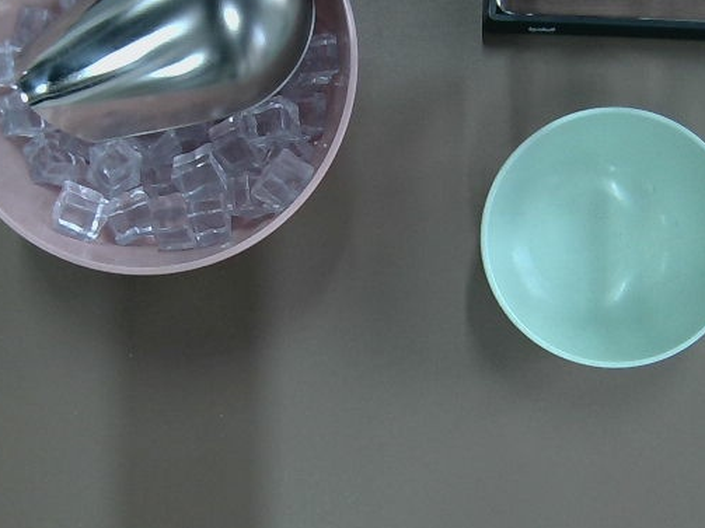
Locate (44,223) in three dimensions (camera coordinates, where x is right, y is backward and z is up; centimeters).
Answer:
(-15.7, -32.4, 2.1)

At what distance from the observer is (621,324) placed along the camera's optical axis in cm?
38.0

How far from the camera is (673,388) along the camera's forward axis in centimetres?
39.8

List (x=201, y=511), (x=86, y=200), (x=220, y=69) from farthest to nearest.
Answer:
(x=201, y=511) → (x=86, y=200) → (x=220, y=69)

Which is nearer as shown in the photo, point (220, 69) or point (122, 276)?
point (220, 69)

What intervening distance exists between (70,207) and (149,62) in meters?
0.092

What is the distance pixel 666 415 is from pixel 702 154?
0.155 metres

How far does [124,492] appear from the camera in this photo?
1.266 ft

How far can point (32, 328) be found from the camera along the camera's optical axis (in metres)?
0.391

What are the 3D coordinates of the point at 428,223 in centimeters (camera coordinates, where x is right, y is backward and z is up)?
(4.6, -40.1, 2.5)

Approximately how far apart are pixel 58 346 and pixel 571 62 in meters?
0.360

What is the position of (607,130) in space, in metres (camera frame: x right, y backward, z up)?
(0.138, -0.363, 0.072)

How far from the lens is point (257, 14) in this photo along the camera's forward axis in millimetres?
293

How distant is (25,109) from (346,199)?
0.185 metres

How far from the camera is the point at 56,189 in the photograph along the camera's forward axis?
34.5 centimetres

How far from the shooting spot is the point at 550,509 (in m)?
0.392

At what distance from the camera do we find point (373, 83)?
1.328 feet

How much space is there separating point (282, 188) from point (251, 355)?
0.114m

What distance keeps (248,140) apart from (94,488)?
23.2 centimetres

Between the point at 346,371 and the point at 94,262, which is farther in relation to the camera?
the point at 346,371

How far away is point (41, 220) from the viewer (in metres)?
0.324

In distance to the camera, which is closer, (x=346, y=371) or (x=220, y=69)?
(x=220, y=69)

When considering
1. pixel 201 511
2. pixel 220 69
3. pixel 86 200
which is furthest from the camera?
pixel 201 511
